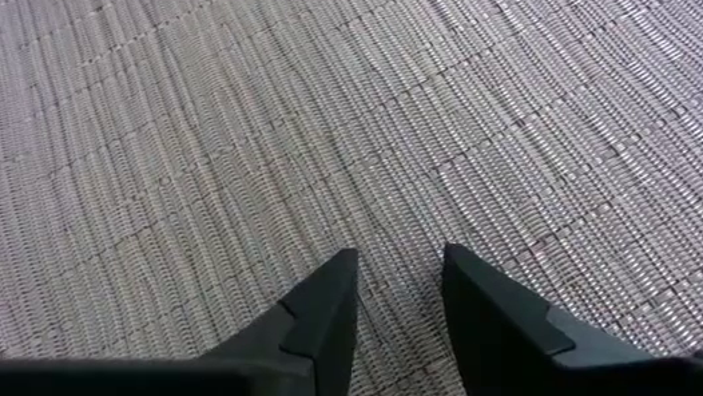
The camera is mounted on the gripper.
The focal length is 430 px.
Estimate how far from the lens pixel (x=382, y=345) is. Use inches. Around 4.1 inches.
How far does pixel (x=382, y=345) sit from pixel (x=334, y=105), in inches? It comes to 2.7 inches.
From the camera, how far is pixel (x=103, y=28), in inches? I'd say 5.8 inches.
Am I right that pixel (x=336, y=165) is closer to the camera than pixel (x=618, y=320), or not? no
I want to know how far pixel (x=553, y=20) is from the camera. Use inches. Approximately 4.9 inches.
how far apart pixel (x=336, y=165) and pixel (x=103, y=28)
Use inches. Estimated: 3.8 inches.
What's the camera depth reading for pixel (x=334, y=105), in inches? 5.0 inches, roughly.
